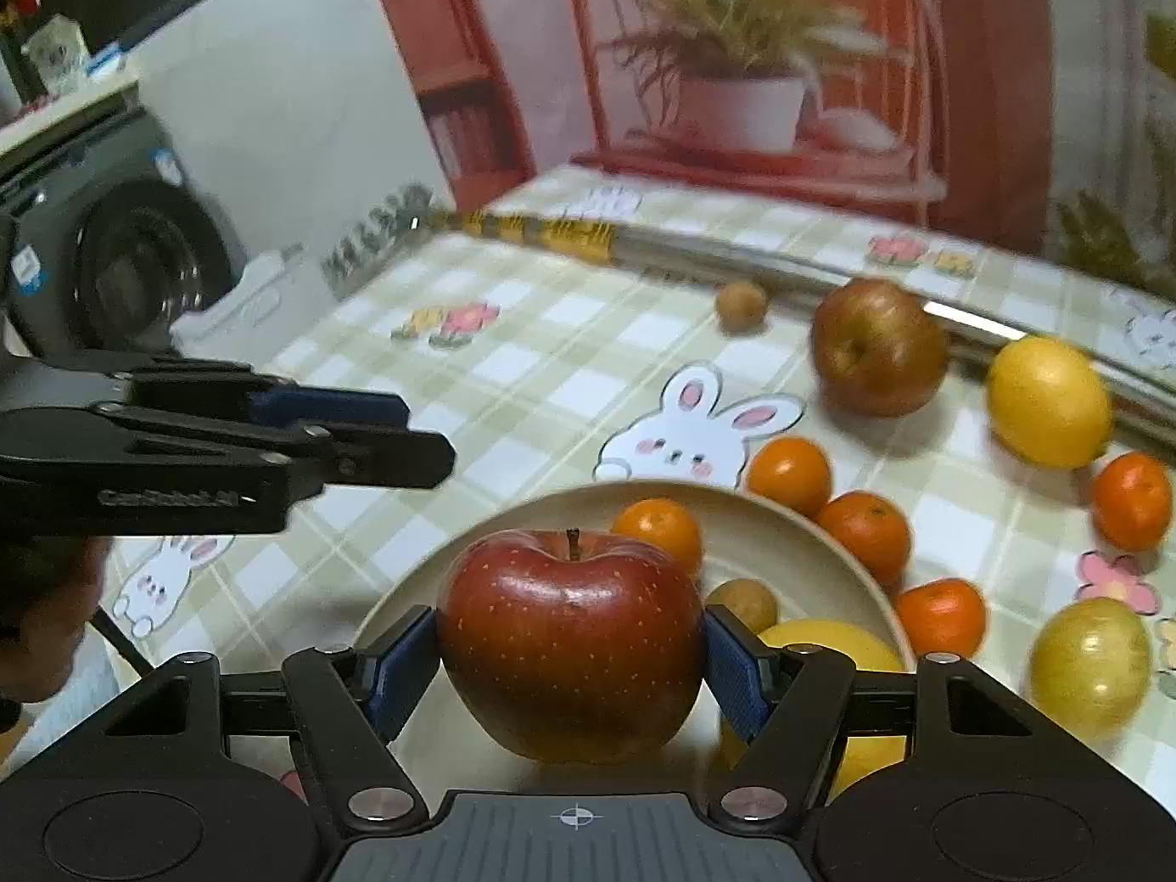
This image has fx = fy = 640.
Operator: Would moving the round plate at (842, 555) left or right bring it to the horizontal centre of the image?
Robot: Left.
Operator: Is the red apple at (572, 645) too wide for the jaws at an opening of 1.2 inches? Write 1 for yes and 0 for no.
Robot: 1
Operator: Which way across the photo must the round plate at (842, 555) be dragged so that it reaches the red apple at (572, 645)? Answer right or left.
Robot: Left.
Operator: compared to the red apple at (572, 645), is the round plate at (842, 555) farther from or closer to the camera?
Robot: Farther.
